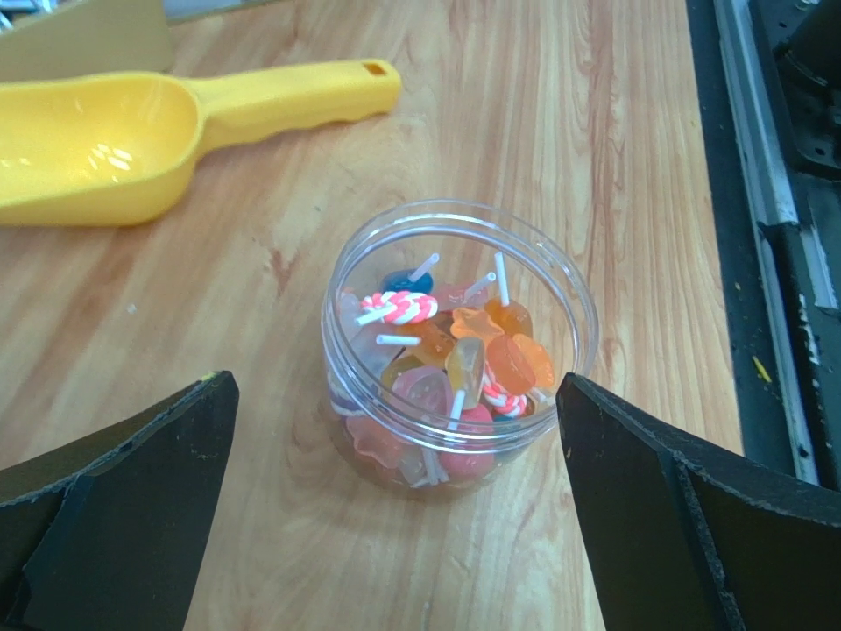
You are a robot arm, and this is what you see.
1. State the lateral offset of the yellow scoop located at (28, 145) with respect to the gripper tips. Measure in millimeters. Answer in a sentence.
Compared with the fingertips, the yellow scoop located at (28, 145) sits off to the side by 139 millimeters to the left.
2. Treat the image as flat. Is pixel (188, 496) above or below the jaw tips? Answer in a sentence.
Pixel (188, 496) appears below the jaw tips in the image.
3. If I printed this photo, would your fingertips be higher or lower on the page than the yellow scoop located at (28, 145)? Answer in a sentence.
The fingertips are lower in the photo.
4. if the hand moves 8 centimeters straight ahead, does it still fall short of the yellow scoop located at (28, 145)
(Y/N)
Y.
